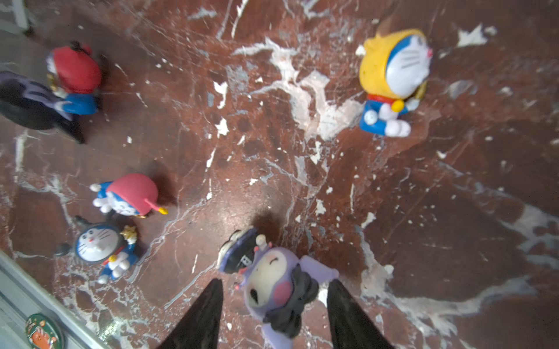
Q: Looking from the bottom of the picture upward, is the purple toy located at [278, 290] seen earlier than the red toy located at [76, 72]?
A: yes
Q: If this photo were turned upside down, would the pink toy located at [129, 196] show up to the left or right of the yellow toy located at [393, 78]?
A: right
Q: Horizontally in the camera view, the space between the red toy located at [76, 72] and the purple toy located at [278, 290] lies on which side of the red toy located at [76, 72], left or right?
A: right
Q: Should a stitched panorama frame go on the left or right edge to reveal more space on the pink toy located at [129, 196]'s side of the gripper?
A: left
Q: Would an on-camera flash light the pink toy located at [129, 196] more strongly than the yellow toy located at [393, 78]?
A: no
Q: Would pulling the yellow toy located at [393, 78] to the right bring it closer to the centre of the photo?
A: no
